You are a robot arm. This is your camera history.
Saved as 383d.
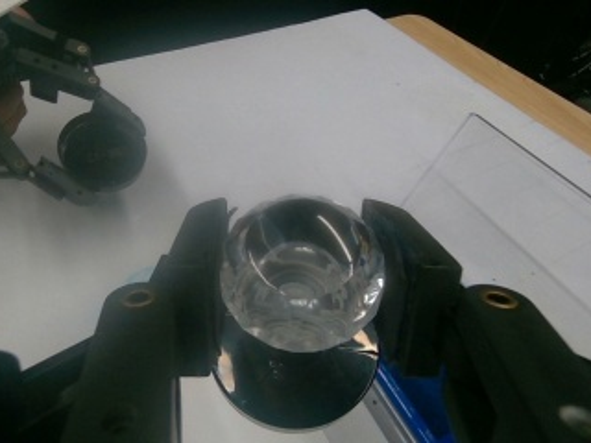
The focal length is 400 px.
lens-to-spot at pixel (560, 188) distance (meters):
0.219
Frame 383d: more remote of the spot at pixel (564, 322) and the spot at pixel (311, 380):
spot at pixel (564, 322)
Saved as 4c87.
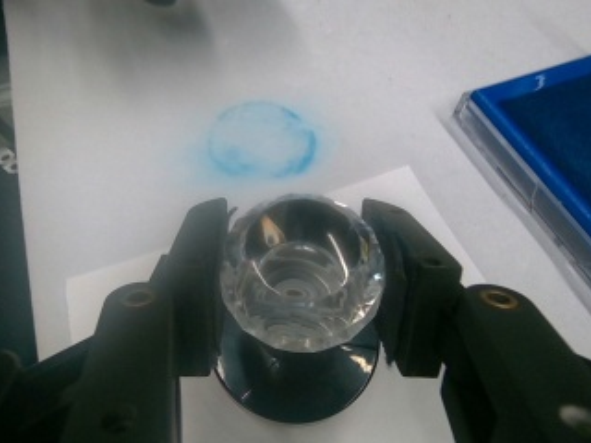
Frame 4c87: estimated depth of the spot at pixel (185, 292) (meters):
0.074
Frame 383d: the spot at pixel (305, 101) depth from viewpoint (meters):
0.403
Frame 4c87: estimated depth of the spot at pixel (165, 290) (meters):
0.072
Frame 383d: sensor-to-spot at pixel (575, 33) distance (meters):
1.523
